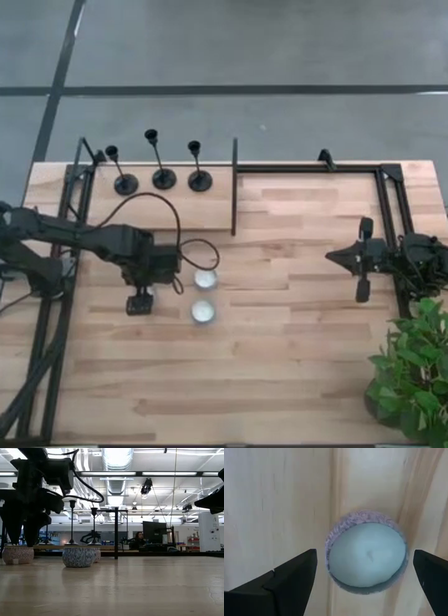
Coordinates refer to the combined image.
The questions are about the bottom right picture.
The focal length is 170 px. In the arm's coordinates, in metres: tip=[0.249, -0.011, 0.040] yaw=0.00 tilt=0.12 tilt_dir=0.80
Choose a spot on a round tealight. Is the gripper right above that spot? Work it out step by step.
Round tealight: pixel (366, 555)
Where the gripper would land: (366, 556)
Gap right in the image ≈ -0.002 m
Gap up in the image ≈ 0.003 m
Image right, in the arm's axes = (cos(yaw), sin(yaw)) = (cos(0.00), sin(0.00)) = (1.000, 0.000)
Image up, in the arm's axes = (-sin(yaw), cos(yaw)) = (0.000, 1.000)
Move = gap right × image right + gap up × image up = -0.002 × (1.000, 0.000) + 0.003 × (0.000, 1.000) = (-0.002, 0.003) m
Goal = tip + move = (0.249, -0.011) + (-0.002, 0.003) = (0.247, -0.008) m
Length of the move = √((-0.002)² + 0.003²) = 0.004 m
Lined up (within 0.02 m)? 0.004 < 0.02, so yes
